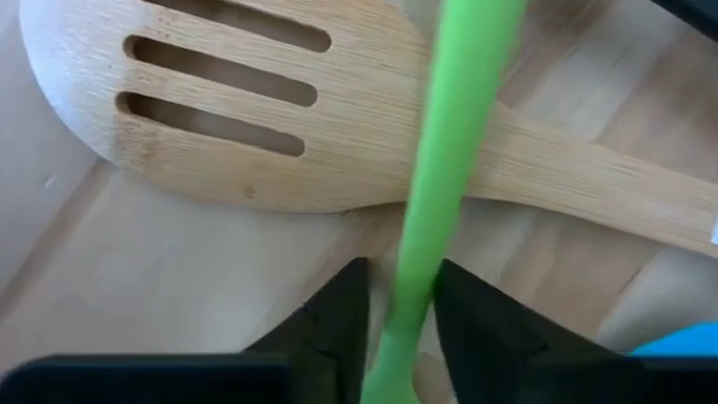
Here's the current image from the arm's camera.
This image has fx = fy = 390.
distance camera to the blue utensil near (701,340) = 11 centimeters
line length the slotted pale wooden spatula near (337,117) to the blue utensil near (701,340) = 12 centimeters
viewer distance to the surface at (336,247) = 10 centimeters
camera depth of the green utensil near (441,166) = 8 centimeters
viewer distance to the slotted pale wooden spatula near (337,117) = 8 centimeters
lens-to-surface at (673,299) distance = 11 centimeters
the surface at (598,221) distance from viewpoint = 9 centimeters
